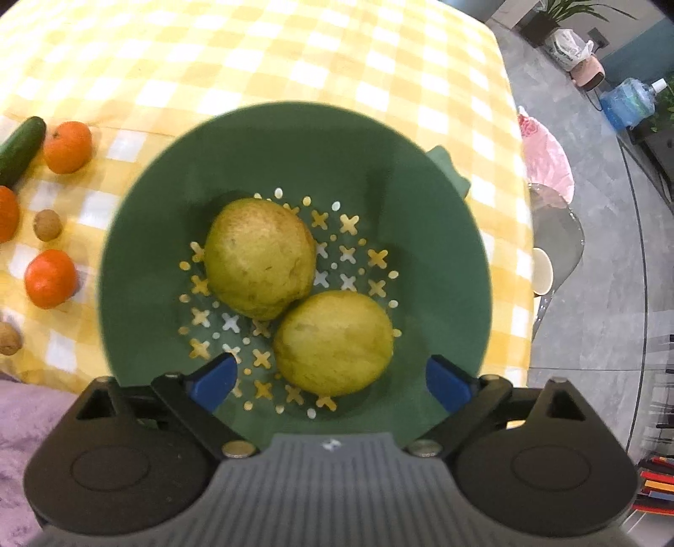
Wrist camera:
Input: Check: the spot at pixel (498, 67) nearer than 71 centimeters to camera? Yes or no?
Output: yes
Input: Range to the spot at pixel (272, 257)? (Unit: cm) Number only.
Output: 15.1
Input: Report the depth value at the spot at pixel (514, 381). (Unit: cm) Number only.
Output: 25.3
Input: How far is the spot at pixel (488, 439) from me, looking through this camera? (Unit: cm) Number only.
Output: 5.6
